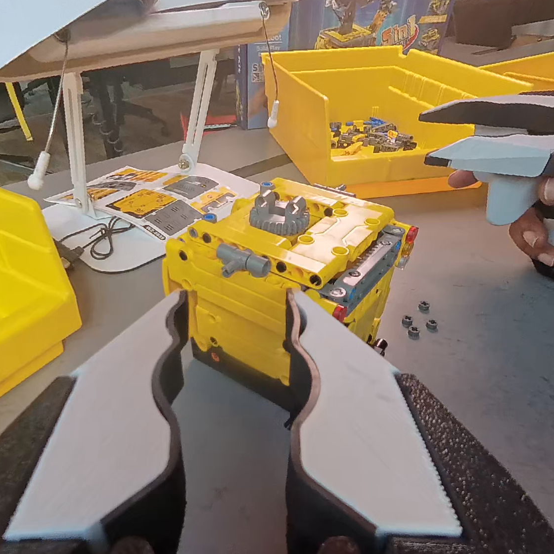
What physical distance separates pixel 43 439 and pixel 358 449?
2.39 inches

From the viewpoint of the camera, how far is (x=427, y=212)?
17.52 inches

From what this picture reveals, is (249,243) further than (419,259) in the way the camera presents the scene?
No

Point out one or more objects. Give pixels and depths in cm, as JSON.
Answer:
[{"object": "yellow brick-built model", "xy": [284, 240], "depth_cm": 17.6}]

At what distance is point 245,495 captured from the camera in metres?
0.182

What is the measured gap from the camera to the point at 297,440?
0.076 m

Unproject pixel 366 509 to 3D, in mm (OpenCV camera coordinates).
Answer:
(15, 39, 62)

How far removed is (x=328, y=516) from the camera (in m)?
0.065

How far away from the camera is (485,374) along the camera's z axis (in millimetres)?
257

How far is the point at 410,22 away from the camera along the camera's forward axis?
0.673m

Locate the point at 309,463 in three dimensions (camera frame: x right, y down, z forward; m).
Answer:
(0.006, 0.035, 0.070)

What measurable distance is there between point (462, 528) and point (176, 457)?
0.162 feet

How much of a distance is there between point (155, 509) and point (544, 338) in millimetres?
303

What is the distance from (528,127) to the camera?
0.317 metres

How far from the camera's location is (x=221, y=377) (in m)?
0.245

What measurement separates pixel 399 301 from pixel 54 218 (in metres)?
0.346
